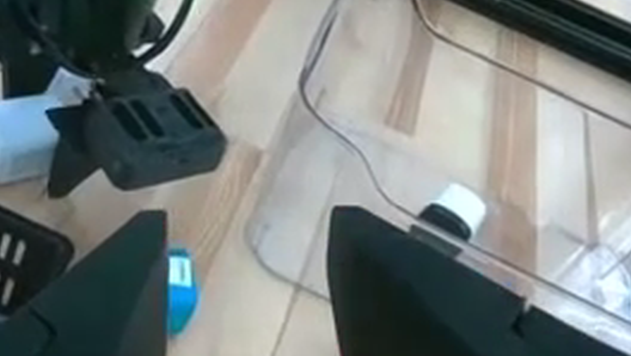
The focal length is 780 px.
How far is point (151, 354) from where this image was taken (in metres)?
0.085

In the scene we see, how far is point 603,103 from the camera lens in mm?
699

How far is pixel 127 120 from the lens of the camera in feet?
1.045

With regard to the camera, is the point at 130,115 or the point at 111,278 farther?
the point at 130,115

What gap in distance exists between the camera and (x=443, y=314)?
0.251 feet

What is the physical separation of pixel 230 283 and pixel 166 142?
0.114 m

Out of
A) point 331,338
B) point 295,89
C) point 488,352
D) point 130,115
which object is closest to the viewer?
point 488,352

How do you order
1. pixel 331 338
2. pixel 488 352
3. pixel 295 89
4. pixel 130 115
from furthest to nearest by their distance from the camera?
pixel 295 89 > pixel 331 338 > pixel 130 115 > pixel 488 352

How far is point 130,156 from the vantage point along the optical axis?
1.003 feet

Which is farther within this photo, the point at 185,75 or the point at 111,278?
the point at 185,75

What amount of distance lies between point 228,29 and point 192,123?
9.51 inches

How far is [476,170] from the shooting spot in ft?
1.840

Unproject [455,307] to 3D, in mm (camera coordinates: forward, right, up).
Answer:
(79, 13, -12)

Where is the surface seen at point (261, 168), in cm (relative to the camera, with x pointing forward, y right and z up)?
(47.5, -3.4, 0.6)

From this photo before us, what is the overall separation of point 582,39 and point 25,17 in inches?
22.67

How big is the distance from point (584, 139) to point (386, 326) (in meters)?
0.592

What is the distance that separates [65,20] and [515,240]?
337 mm

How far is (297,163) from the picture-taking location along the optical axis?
1.613 ft

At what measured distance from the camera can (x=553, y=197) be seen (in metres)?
0.575

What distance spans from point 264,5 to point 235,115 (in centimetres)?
14.0

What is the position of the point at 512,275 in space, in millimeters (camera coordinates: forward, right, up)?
(362, 84, -42)

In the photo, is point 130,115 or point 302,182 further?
point 302,182

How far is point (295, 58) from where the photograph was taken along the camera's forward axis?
1.872 ft
